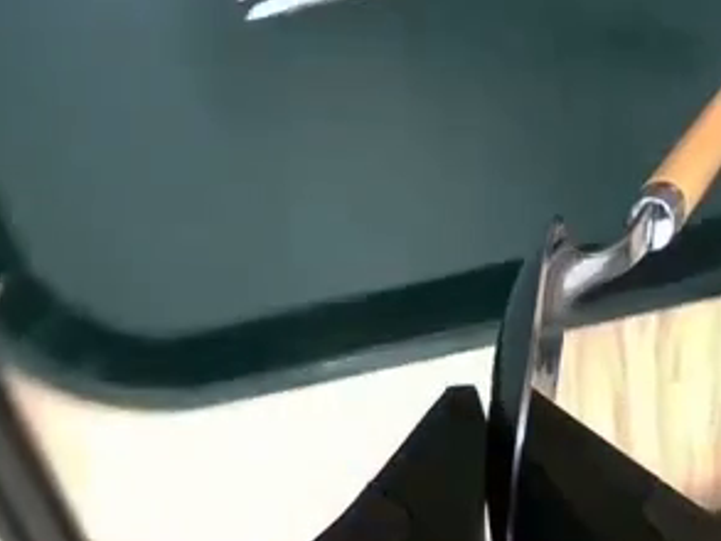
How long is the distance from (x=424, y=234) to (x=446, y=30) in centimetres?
6.7

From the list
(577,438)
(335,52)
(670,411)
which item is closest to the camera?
(577,438)

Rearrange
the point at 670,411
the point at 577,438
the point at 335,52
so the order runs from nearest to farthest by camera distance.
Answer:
the point at 577,438 < the point at 335,52 < the point at 670,411

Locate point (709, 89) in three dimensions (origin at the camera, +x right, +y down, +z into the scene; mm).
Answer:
(111, -57, 246)

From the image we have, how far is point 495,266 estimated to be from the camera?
0.895 feet

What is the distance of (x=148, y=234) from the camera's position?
0.899 ft

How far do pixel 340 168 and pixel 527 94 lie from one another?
6.4 cm

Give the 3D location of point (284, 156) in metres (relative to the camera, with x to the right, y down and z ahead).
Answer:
(-0.024, -0.037, 0.261)

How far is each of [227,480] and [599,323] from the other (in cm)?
15.4

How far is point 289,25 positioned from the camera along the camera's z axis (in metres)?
0.24

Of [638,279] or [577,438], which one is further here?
[638,279]

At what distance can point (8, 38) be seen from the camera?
0.813 feet

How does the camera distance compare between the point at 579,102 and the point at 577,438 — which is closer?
the point at 577,438

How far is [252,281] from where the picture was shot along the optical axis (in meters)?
0.28

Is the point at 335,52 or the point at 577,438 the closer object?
the point at 577,438

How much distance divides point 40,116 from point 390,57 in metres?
0.11

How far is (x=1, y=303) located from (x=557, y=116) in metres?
0.19

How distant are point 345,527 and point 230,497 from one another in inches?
10.38

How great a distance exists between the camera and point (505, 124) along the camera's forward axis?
0.25 metres

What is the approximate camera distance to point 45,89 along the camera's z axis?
254mm

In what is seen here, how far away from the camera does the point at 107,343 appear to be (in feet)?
0.93

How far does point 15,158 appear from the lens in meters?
0.26

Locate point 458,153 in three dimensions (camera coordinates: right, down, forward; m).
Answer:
(0.032, -0.038, 0.258)
